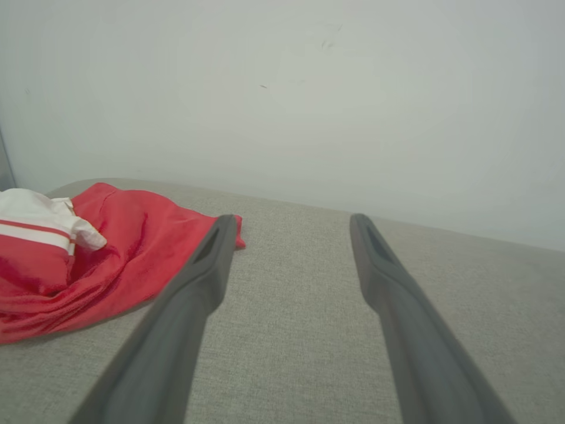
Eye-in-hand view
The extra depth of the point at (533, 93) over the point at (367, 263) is 42 centimetres.
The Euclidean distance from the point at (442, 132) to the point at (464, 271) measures 32 centimetres.
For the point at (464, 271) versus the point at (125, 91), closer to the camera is the point at (464, 271).
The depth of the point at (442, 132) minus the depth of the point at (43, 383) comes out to 35 centimetres.
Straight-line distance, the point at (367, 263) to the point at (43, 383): 25 centimetres.
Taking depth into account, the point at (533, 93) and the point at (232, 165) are 62 centimetres apart.
